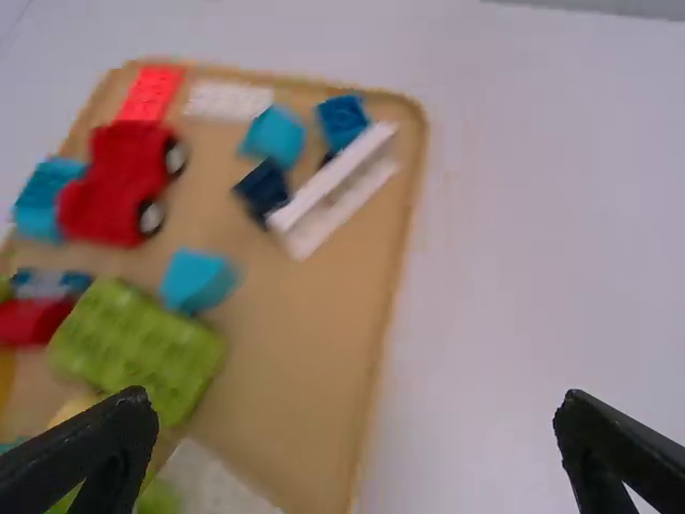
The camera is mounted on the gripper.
Query: Is it the red car located at (120,182) or the green block located at (133,342) that's farther from the camera?
Result: the red car
Query: Find the real distance, not the image one, between the green block located at (133,342) and the wooden tray located at (322,353).
Result: about 109 mm
Query: How far off is point (307,288) from the dark blue block located at (261,192)?
Result: about 67 mm
Query: Camera-to-point (444,463) range?
Result: about 229 mm
Query: How distant is point (150,244) from the red car located at (120,182)?
Result: about 45 mm
Query: At what distance from the camera does point (107,232) appear?
Result: about 272 mm
Query: the depth at the wooden tray located at (322,353)?
Result: about 253 mm
